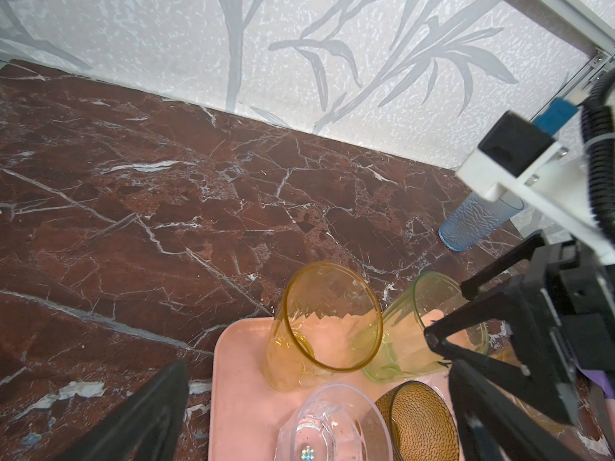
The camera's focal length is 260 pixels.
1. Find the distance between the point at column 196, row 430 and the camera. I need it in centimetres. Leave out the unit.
24.7
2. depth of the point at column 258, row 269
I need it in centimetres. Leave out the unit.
36.4
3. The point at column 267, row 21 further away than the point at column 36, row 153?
yes
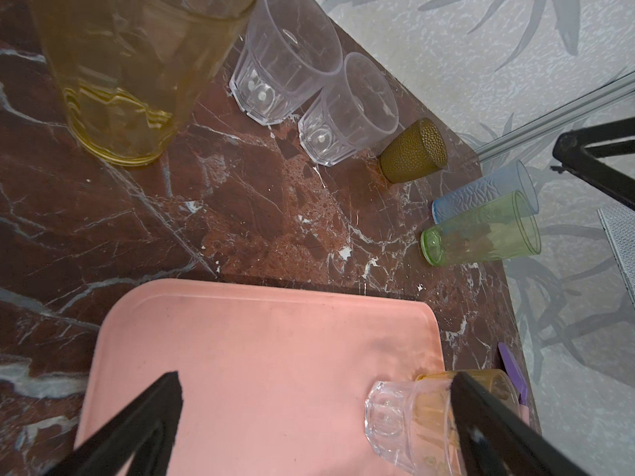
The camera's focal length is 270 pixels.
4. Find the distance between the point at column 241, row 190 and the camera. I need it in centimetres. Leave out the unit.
25.1
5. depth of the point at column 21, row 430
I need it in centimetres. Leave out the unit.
13.7
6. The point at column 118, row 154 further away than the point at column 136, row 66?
yes
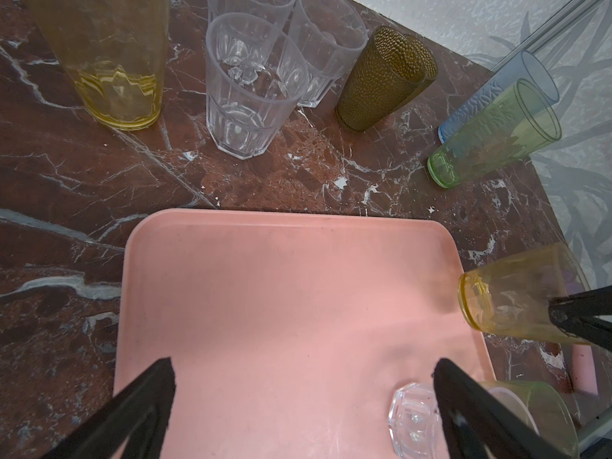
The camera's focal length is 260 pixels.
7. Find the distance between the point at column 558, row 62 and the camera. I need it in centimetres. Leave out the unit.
60.8
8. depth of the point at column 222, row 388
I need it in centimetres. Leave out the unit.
19.9
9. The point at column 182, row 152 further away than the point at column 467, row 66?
no
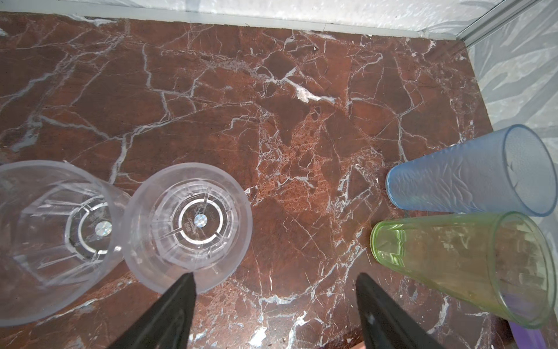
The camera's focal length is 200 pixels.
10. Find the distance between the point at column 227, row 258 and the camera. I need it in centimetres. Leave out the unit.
15.7
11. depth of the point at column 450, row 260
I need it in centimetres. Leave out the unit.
18.3
